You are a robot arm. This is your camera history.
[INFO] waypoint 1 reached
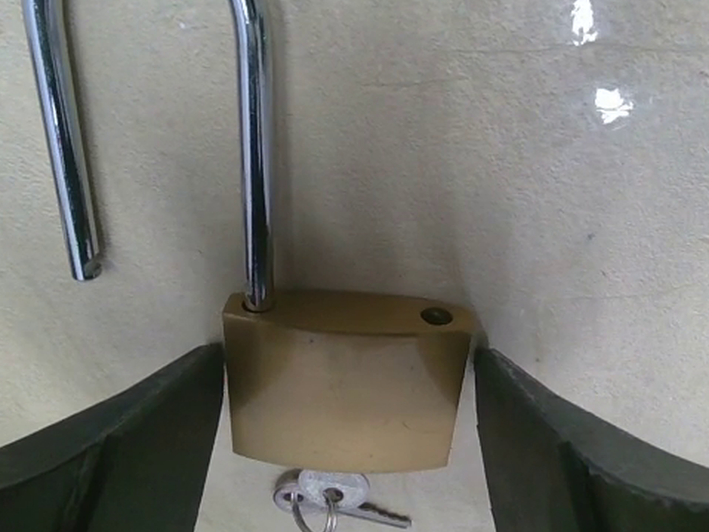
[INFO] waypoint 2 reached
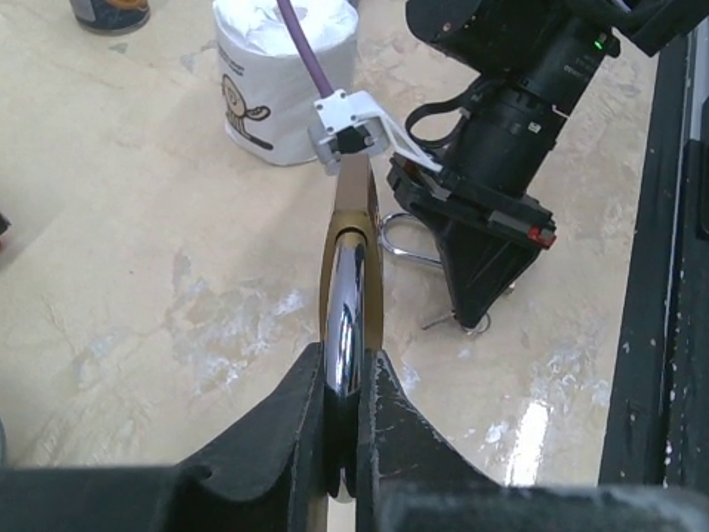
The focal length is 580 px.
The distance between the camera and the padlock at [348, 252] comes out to 13.6 cm.
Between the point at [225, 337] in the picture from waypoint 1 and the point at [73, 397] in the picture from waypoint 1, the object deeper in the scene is the point at [73, 397] in the picture from waypoint 1.
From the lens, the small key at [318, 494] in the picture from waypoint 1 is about 17.5 cm away.
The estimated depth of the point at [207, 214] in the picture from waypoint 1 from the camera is 12.8 cm.
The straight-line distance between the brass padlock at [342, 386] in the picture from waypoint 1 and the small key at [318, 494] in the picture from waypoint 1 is 6.1 cm.
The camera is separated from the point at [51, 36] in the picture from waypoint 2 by 58.1 cm.
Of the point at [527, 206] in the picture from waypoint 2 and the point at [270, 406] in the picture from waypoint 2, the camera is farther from the point at [527, 206] in the picture from waypoint 2.
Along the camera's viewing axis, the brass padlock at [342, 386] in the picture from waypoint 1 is 13.2 cm out.
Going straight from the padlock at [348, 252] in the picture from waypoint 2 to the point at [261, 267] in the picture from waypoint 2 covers 31.8 cm.
